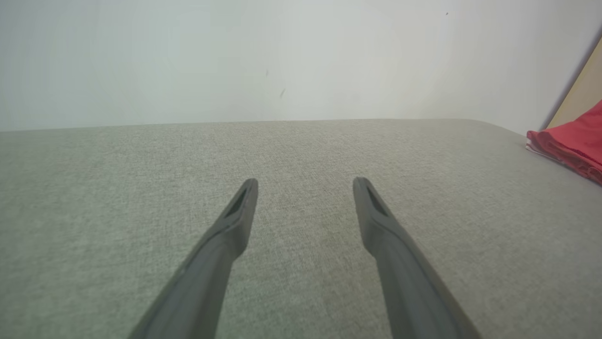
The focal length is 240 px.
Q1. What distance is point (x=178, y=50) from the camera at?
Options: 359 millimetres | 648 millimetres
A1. 359 millimetres

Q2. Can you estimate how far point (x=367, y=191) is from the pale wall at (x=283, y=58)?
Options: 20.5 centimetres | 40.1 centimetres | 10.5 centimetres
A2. 40.1 centimetres

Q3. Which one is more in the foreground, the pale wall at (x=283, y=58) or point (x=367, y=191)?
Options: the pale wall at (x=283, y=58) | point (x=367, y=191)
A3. point (x=367, y=191)

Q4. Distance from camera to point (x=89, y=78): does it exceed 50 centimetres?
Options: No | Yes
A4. No

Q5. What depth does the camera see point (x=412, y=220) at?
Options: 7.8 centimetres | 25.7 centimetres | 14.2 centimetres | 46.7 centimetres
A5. 14.2 centimetres

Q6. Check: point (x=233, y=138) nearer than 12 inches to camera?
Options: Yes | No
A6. Yes

